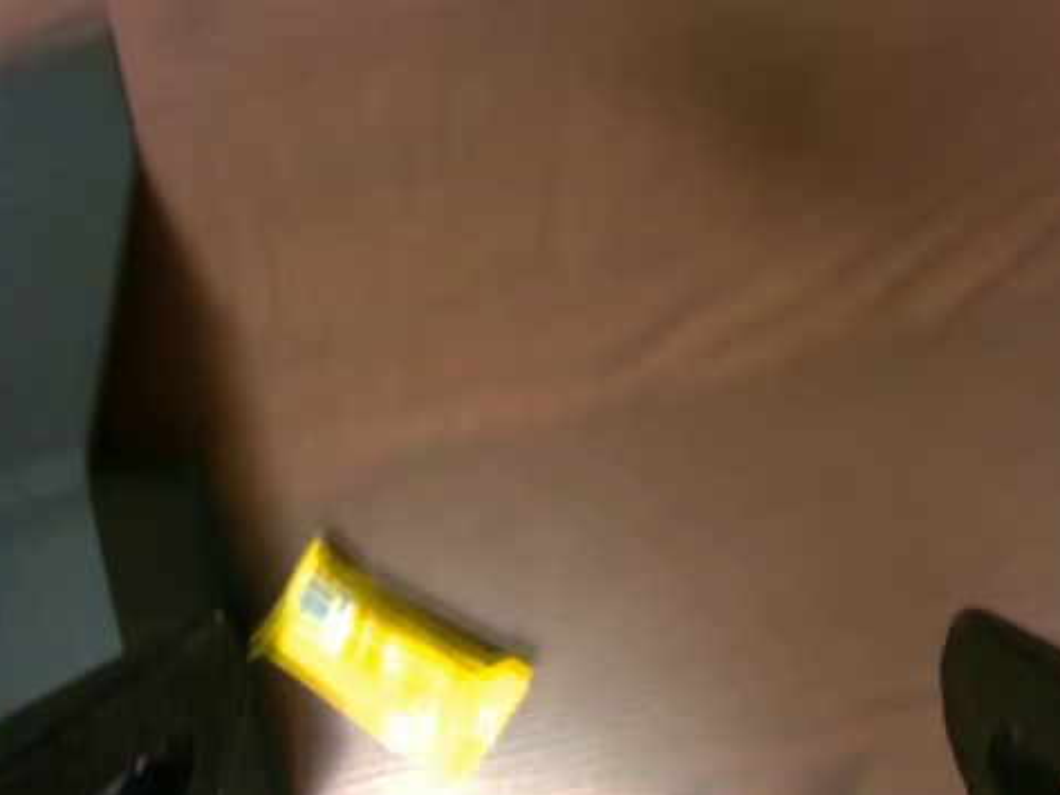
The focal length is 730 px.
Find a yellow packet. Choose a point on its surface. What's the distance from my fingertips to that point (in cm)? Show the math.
Where the fingertips would meet: pixel (579, 667), depth: about 9.5 cm
Yellow packet: pixel (431, 690), depth: about 32.1 cm
Ahead = object depth - fingertip depth = 32.1 - 9.5 = 22.6 cm
Right of the fingertips: about -6.6 cm
Down from the fingertips: about 9.4 cm
Total distance = sqrt(ahead^2 + right^2 + down^2) = sqrt(22.6^2 + (-6.6)^2 + 9.4^2) = 25.4 cm
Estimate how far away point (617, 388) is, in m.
0.344
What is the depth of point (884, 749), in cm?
32.4
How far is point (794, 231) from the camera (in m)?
0.344
